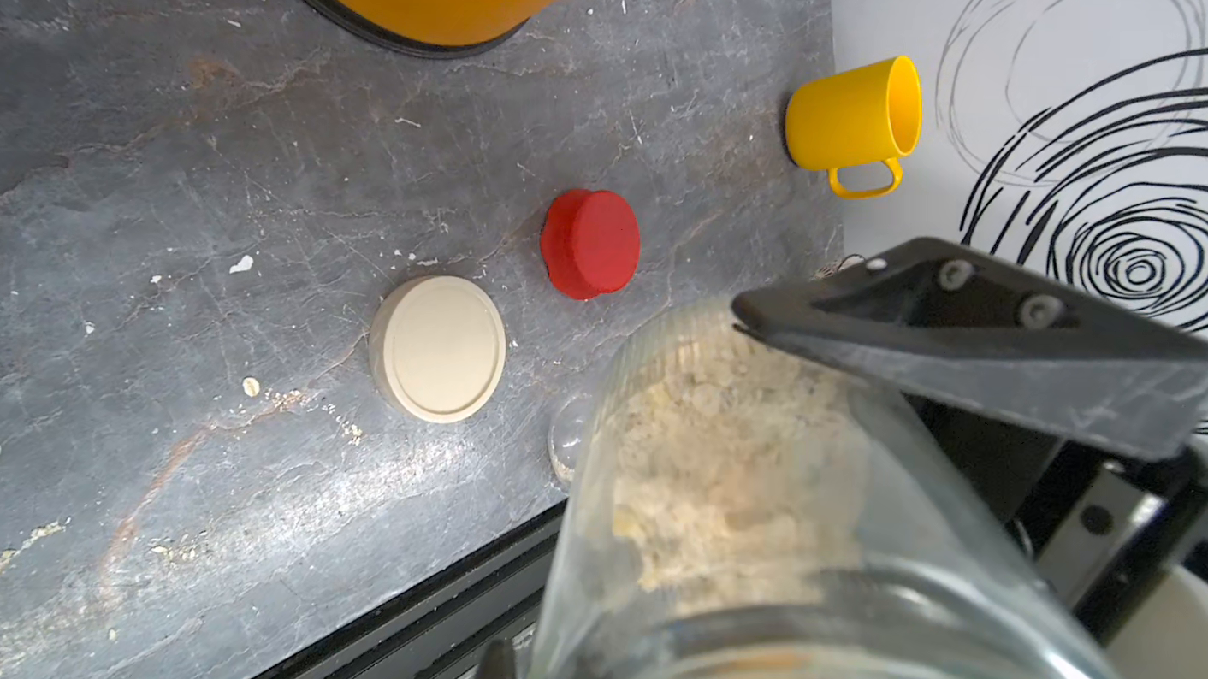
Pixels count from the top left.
Question: Splitting the image down the middle, would the right piece hold less or more of the yellow cup at pixel <856, 113> than the left piece?
Answer: more

Question: Which way would a fan aimed from the beige lid at pixel <435, 333> at the yellow cup at pixel <856, 113> push the air, right or left as seen by the camera?
Answer: right

Question: If the lens is focused on the beige lid at pixel <435, 333>, should I tell the photographer to turn the focus farther or nearer to sharpen the yellow cup at pixel <856, 113>?
Answer: farther

Question: A time-of-flight sensor at the camera times light round trips. Which gives the shorter round trip: the yellow cup at pixel <856, 113> or the beige lid at pixel <435, 333>?
Answer: the beige lid

